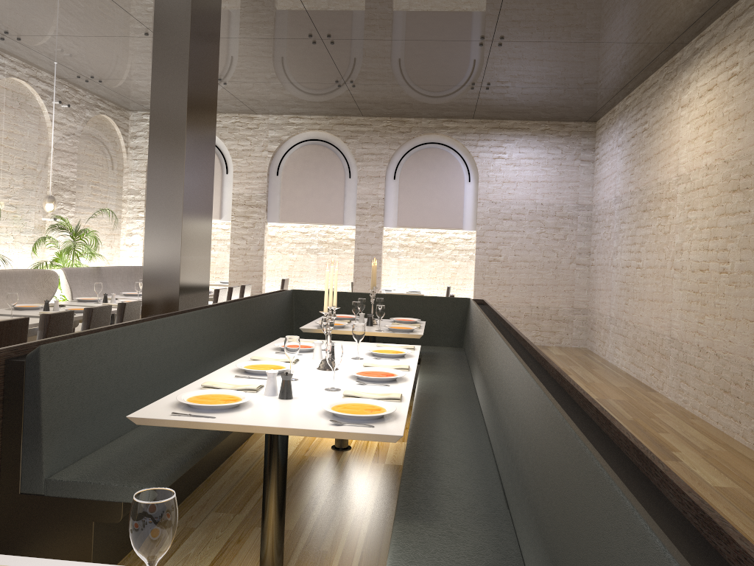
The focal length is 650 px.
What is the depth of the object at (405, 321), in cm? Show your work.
Endpoints: (390, 320), (421, 321)
Actual span ≈ 31.2 cm
Span in pixels = √((421 − 390)² + (321 − 320)²) = 31 px
Depth = focal length × actual span / span in pixels = 650 × 31.2 / 31 = 654.2 cm
